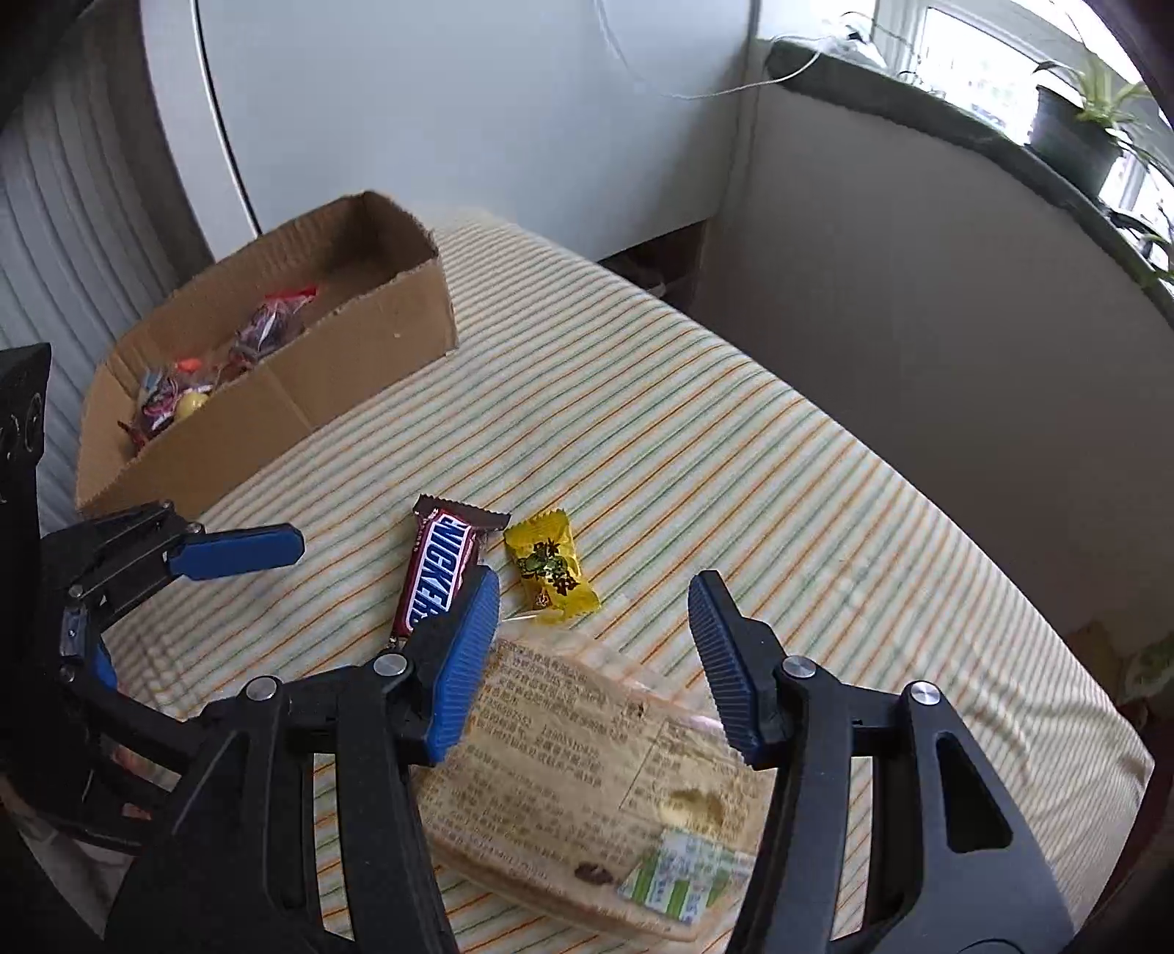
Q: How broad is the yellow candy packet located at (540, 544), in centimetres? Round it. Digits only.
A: 2
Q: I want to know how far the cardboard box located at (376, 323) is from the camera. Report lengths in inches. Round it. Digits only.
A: 8
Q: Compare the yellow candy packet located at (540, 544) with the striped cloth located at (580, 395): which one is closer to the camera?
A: yellow candy packet
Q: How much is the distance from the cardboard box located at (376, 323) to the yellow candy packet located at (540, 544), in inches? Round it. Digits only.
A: 5
